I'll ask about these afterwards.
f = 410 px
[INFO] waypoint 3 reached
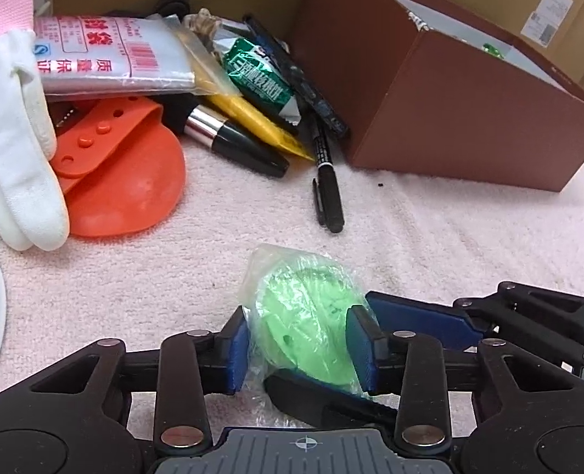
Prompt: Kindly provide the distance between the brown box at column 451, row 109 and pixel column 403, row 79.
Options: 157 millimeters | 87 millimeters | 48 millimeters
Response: 48 millimeters

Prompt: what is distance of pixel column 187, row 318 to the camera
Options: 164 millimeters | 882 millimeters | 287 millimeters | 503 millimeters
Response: 164 millimeters

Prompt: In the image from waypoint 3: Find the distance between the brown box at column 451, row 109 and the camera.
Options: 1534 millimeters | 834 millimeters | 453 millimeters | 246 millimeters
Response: 246 millimeters

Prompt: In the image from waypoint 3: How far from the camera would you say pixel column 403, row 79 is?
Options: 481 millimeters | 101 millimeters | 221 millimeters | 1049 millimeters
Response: 221 millimeters

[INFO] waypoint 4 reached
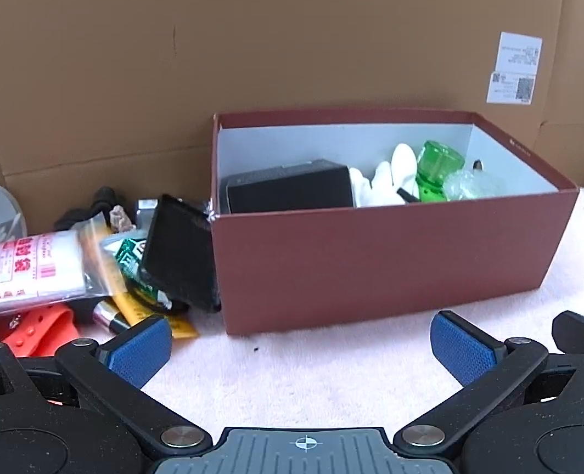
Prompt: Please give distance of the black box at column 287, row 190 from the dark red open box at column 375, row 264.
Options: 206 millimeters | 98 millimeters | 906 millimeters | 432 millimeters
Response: 98 millimeters

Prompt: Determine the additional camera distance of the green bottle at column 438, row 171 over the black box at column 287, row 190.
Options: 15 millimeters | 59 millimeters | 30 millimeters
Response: 59 millimeters

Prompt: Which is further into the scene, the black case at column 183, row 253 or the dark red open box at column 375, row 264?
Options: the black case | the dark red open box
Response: the black case

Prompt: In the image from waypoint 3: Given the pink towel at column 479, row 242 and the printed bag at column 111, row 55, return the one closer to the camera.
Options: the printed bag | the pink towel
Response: the printed bag

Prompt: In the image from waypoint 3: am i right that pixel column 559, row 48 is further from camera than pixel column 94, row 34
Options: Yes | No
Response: Yes

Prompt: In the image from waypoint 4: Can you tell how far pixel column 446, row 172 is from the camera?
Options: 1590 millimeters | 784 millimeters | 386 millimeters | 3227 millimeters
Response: 386 millimeters

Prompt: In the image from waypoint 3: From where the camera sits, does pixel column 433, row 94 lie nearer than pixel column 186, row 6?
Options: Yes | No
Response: Yes

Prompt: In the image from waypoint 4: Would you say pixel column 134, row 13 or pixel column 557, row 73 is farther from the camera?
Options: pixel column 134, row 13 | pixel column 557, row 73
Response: pixel column 557, row 73

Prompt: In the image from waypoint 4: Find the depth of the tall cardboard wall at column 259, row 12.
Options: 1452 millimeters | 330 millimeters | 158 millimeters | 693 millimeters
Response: 330 millimeters

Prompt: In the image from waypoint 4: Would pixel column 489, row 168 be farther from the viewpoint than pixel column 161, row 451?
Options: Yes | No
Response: Yes

